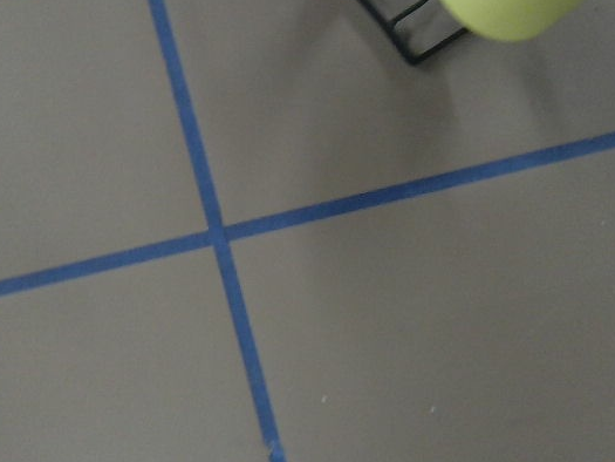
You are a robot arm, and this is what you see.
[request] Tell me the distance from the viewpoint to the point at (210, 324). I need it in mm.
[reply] 331 mm
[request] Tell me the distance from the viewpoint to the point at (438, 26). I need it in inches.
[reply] 13.3 in
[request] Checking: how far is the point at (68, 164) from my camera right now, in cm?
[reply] 33.2 cm
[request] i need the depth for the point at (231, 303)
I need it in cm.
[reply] 33.2 cm
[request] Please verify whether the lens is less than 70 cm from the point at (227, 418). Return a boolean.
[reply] true
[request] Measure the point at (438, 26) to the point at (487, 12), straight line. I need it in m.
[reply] 0.099 m
